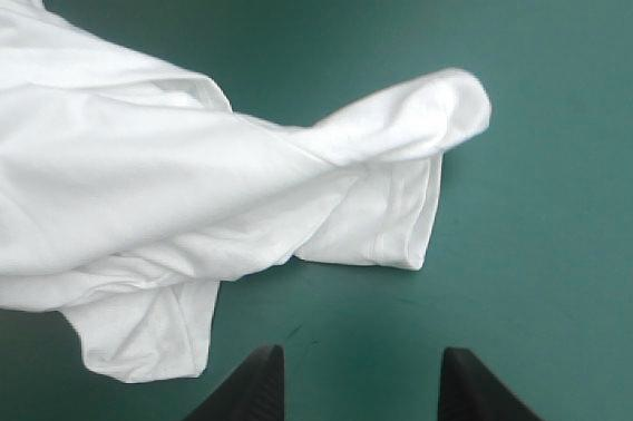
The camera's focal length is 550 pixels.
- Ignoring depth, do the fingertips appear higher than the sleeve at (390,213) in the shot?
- no
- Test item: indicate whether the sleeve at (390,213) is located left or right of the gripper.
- right
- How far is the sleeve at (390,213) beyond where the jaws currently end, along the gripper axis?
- 19.7 cm
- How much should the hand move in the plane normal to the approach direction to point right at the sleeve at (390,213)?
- right: 1.8 cm / down: 2.3 cm
